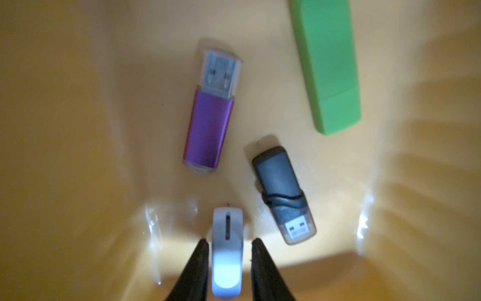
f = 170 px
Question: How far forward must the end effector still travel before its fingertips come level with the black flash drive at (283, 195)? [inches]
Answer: 0.3 in

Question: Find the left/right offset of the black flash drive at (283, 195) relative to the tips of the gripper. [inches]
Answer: Right 1.0 in

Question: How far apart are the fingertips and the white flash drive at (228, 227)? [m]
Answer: 0.016 m

